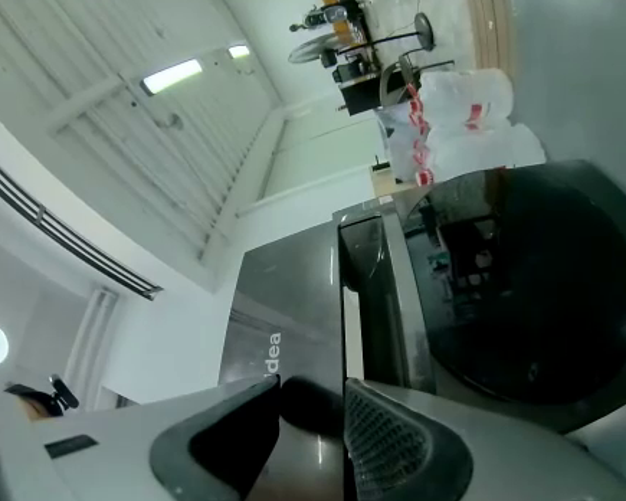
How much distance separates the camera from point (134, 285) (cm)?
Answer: 232.7
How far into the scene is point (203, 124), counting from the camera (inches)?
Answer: 109.2
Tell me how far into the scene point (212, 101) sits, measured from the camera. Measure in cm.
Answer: 301.9
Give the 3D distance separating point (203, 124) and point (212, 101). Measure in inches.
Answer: 24.9
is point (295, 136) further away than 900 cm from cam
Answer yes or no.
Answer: No.
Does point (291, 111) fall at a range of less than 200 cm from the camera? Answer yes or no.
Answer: No.
